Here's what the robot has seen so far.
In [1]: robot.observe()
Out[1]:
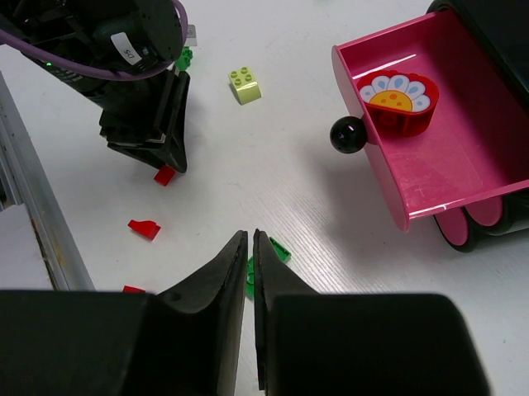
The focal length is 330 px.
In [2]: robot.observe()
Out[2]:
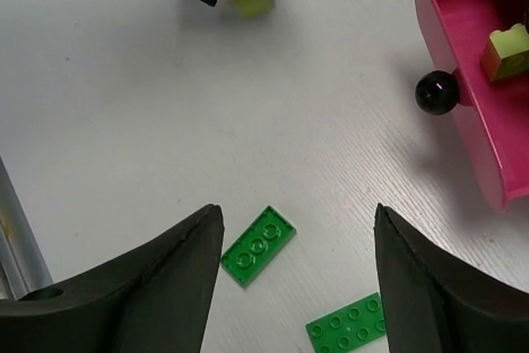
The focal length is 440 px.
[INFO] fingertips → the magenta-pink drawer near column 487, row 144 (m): 0.16
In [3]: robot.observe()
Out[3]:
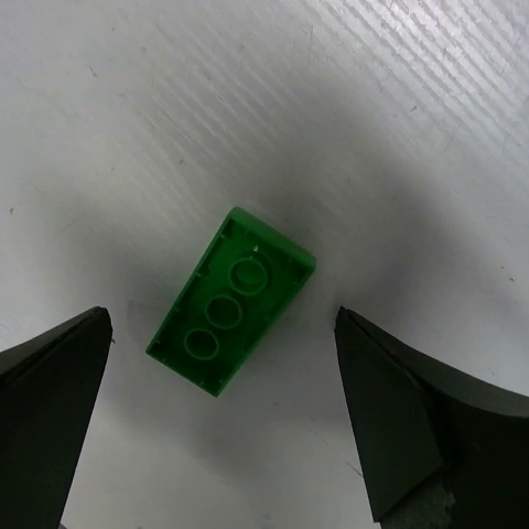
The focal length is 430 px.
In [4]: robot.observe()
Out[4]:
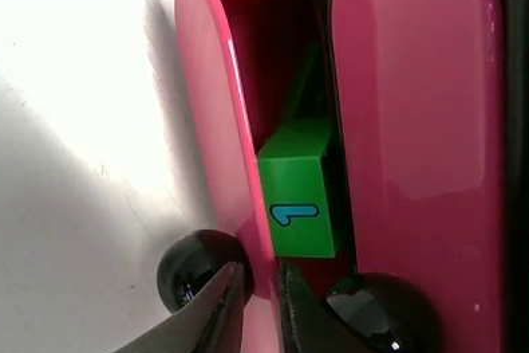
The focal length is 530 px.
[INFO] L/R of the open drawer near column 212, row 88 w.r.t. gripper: left
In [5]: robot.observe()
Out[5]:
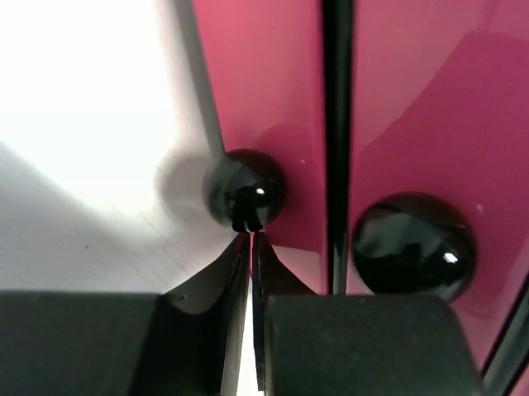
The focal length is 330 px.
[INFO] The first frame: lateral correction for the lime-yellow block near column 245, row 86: left
